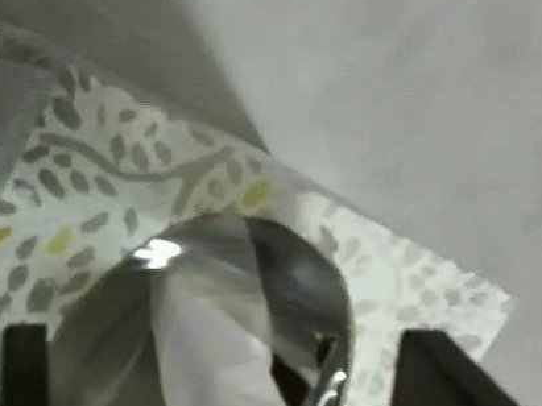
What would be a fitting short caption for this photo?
Shiny metal object on leaf-patterned material
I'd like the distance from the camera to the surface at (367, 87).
about 338 mm
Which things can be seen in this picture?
A shiny, curved metallic object, a white item with a grey and yellow leaf pattern, a pale plain surface, and dark gripper tips at the bottom edge.
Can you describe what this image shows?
A blurry close-up shows a reflective, curved silver object in front of white material printed with grey and yellow leaf shapes, against a pale grey surface, with dark gripper tips at the lower edge.
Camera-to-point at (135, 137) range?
about 178 mm
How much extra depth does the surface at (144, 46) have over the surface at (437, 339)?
about 143 mm
